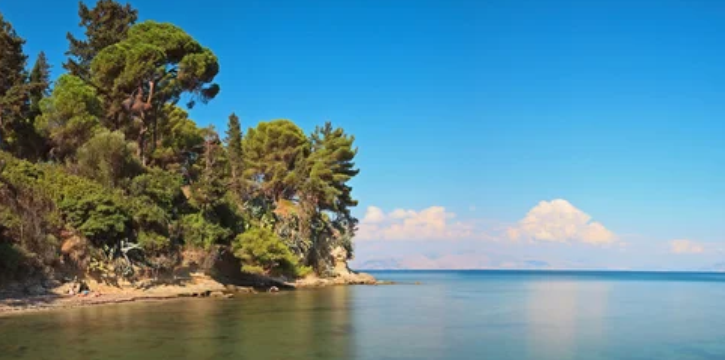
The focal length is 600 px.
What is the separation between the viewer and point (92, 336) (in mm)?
18331

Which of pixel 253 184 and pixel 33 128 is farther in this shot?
pixel 253 184

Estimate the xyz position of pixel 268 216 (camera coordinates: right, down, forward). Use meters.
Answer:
(-8.44, 3.23, 53.39)

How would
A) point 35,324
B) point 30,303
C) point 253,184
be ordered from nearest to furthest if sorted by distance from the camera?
point 35,324 → point 30,303 → point 253,184

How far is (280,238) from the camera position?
50.6 meters

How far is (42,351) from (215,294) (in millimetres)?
22190

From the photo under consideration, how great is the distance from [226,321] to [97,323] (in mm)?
4840

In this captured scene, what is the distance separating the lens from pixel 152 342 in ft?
58.2

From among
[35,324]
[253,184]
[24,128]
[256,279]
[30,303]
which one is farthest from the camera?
[253,184]

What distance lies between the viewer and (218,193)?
4200 cm

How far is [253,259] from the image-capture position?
44.3 m

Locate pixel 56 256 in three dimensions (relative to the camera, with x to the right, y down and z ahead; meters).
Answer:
(-15.50, 3.88, 29.76)

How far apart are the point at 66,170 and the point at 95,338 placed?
22.3 metres

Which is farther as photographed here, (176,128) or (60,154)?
(176,128)

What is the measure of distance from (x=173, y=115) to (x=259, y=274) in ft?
57.5

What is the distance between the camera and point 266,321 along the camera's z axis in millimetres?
24449

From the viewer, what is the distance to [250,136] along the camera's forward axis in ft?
211

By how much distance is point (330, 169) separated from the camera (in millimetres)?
61668

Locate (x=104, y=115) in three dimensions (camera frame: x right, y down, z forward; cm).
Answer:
(-1915, -480, 4380)

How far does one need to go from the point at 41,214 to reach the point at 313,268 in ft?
108

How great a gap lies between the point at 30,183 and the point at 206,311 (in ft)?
41.9

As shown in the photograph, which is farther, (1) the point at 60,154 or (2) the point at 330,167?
(2) the point at 330,167

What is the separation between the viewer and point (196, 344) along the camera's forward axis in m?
17.8
